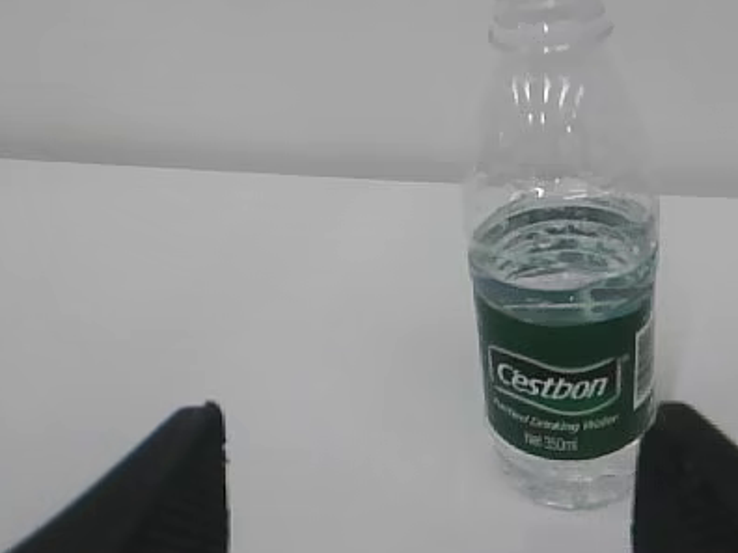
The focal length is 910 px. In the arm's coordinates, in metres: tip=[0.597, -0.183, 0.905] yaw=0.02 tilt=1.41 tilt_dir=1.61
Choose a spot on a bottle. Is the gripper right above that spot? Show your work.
Bottle: pixel (560, 192)
Going straight down, the gripper lands: below the image
Error right in the image ≈ 0.036 m
Error up in the image ≈ 0.140 m
Image right, in the arm's axes = (cos(yaw), sin(yaw)) = (cos(0.02), sin(0.02)) = (1.000, 0.020)
Image up, in the arm's axes = (-sin(yaw), cos(yaw)) = (-0.020, 1.000)
Move = error right × image right + error up × image up = 0.036 × (1.000, 0.020) + 0.140 × (-0.020, 1.000) = (0.033, 0.141) m
Goal = tip + move = (0.597, -0.183) + (0.033, 0.141) = (0.630, -0.042) m
Length of the move = √(0.033² + 0.141²) = 0.145 m
Lined up (within 0.02 m)? 0.145 ≥ 0.02, so no
